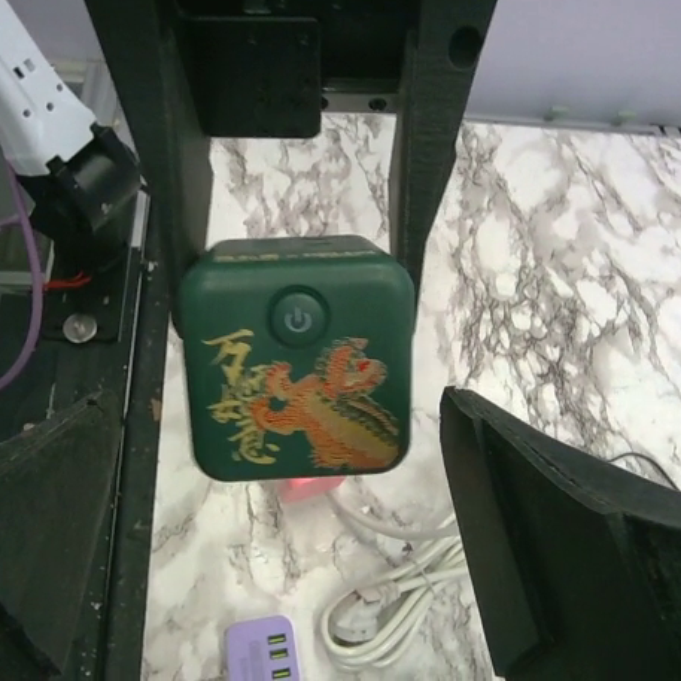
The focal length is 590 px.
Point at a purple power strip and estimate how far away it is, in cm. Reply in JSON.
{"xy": [263, 654], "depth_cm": 40.9}
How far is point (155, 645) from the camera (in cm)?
43.0
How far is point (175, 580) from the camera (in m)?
0.454
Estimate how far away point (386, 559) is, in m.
0.479
